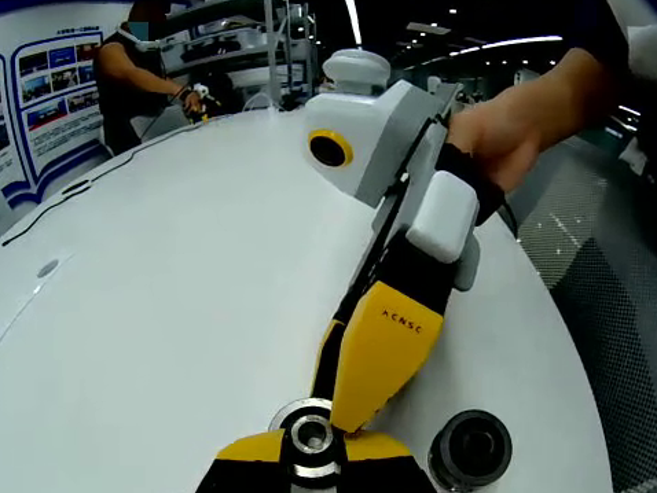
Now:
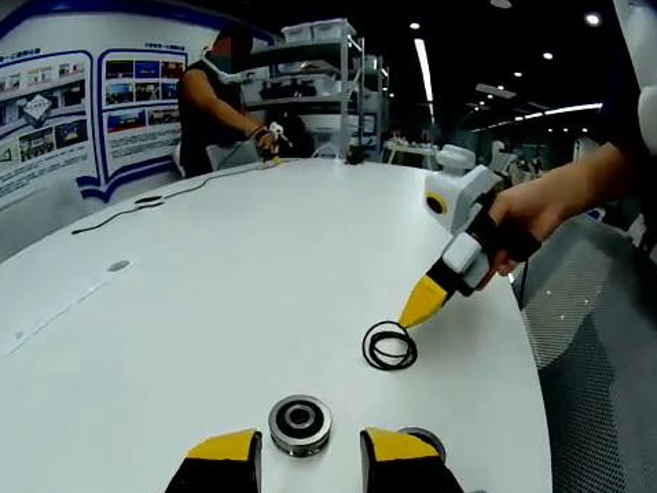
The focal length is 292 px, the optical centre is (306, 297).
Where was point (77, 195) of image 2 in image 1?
[5, 205]
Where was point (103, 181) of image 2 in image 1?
[32, 183]
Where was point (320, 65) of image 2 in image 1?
[242, 20]
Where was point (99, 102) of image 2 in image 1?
[16, 102]
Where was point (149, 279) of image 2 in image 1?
[82, 276]
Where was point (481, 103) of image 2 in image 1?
[414, 41]
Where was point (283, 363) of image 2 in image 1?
[265, 352]
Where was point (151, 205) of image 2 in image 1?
[79, 191]
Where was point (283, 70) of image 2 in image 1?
[204, 31]
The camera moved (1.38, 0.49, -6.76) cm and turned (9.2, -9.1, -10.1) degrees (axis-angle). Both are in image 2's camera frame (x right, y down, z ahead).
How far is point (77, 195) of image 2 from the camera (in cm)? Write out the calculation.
In image 1: (5, 205)
Lens distortion: too large to triangulate
Estimated depth ~ 73.5 cm
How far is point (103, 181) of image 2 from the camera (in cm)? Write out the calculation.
In image 1: (32, 183)
Lens distortion: too large to triangulate
Estimated depth ~ 163.1 cm
